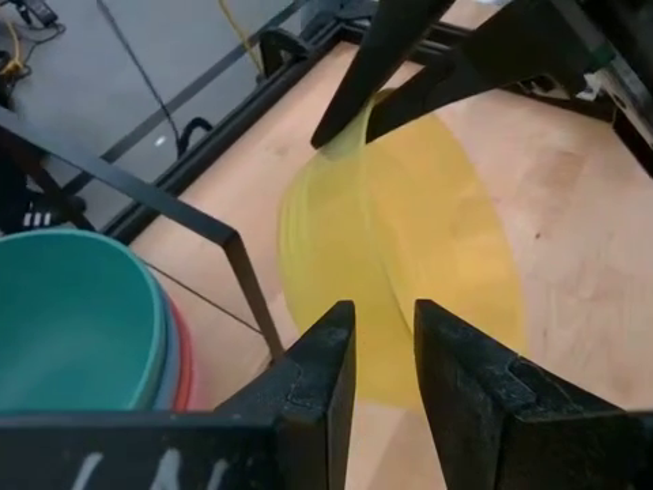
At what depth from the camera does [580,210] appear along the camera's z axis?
42.2 cm

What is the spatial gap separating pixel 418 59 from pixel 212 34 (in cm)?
189.6

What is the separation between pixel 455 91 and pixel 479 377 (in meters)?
0.10

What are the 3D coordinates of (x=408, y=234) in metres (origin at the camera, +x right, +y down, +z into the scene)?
(0.038, -0.005, 0.199)

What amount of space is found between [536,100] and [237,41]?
190.8cm

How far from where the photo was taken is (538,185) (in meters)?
0.44

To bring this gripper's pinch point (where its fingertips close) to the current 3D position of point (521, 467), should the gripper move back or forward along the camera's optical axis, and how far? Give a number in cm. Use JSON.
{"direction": "back", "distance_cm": 5.5}

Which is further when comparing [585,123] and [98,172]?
[585,123]

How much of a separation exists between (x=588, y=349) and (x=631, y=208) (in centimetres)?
16.8

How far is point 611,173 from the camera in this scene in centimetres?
44.5

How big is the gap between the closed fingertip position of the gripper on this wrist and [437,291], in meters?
0.10

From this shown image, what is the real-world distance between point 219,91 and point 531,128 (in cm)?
171.3

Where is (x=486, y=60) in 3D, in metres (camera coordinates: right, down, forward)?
(0.046, -0.053, 0.123)

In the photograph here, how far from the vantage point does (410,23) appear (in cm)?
12.6

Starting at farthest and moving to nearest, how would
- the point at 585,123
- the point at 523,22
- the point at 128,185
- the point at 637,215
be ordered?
the point at 585,123, the point at 637,215, the point at 128,185, the point at 523,22

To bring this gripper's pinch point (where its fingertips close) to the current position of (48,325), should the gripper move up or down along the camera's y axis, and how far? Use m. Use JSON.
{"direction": "down", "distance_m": 0.026}

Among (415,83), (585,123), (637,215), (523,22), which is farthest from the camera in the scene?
(585,123)

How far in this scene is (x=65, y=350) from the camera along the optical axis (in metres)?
0.26

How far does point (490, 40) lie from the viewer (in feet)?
0.39

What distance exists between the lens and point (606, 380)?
0.32 m

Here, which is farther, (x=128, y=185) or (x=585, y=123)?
(x=585, y=123)

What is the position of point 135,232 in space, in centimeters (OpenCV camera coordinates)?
(-18.3, -1.2, 43.2)

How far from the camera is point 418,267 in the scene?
0.20m

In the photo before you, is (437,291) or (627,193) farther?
(627,193)

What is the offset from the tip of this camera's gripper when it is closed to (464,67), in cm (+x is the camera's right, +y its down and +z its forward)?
(2.5, -7.2, 1.9)

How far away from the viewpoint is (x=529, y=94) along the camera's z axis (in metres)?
0.53

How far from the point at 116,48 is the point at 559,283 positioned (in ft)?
7.86
